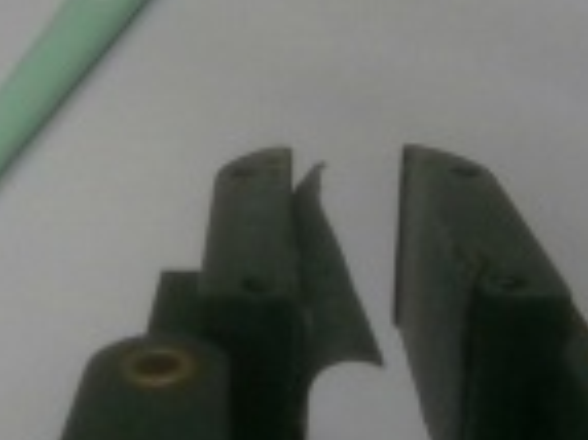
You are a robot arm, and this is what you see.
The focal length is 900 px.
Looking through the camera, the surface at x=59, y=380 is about 17.2 centimetres away.
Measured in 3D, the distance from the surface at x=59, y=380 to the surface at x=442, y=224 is 10.6 centimetres.
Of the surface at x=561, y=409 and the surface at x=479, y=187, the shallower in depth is the surface at x=561, y=409.
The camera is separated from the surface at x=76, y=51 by 19.3 centimetres.
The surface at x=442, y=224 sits 8.9 centimetres from the camera.
